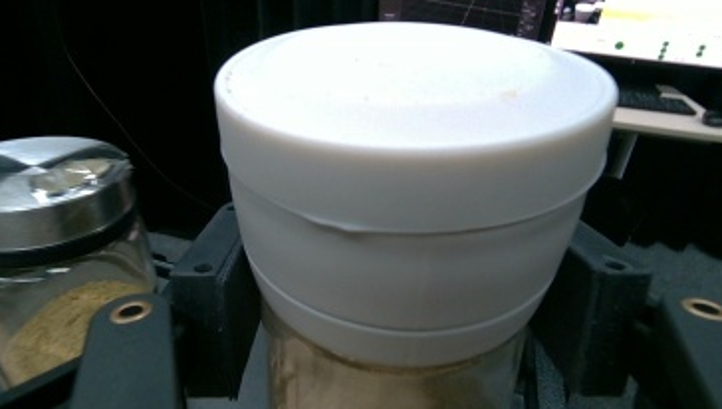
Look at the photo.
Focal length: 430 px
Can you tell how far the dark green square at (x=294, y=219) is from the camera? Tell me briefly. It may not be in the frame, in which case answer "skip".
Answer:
skip
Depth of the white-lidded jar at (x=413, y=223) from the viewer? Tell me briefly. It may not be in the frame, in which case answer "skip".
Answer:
The camera is 5.4 cm from the white-lidded jar at (x=413, y=223).
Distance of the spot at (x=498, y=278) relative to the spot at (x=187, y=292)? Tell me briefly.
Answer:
It comes to 4.9 cm.
